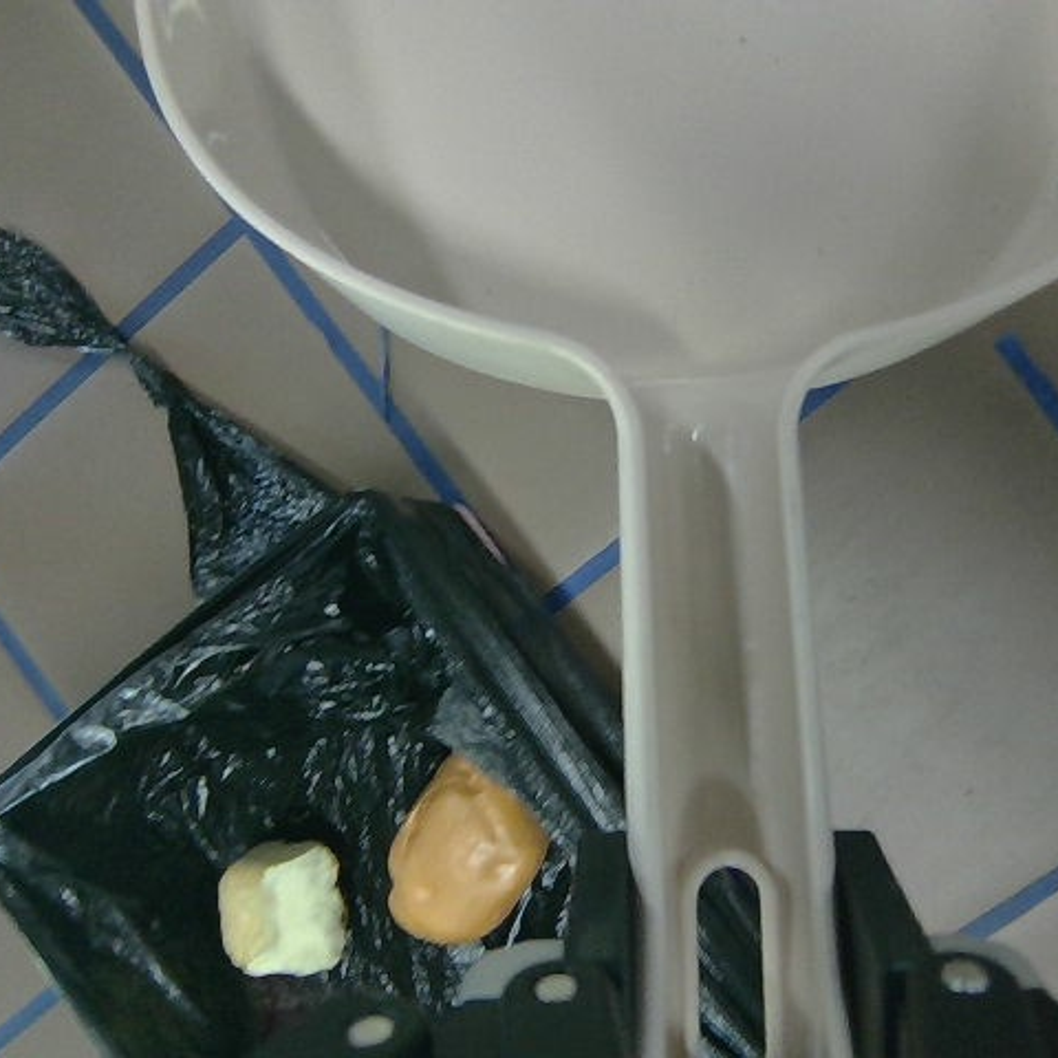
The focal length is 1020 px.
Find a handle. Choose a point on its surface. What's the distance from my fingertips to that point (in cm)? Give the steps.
Where the fingertips would meet: at (726, 899), depth ≈ 16.0 cm
Handle: at (726, 792), depth ≈ 15.0 cm
Ahead = object depth - fingertip depth = 15.0 - 16.0 = -1.0 cm
Right of the fingertips ≈ -0.1 cm
Down from the fingertips ≈ -1.9 cm
Total distance = sqrt(ahead^2 + right^2 + down^2) = sqrt((-1.0)^2 + (-0.1)^2 + (-1.9)^2) = 2.1 cm
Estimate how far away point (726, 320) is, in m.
0.23
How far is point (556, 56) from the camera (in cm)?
23.3
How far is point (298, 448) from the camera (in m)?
0.50
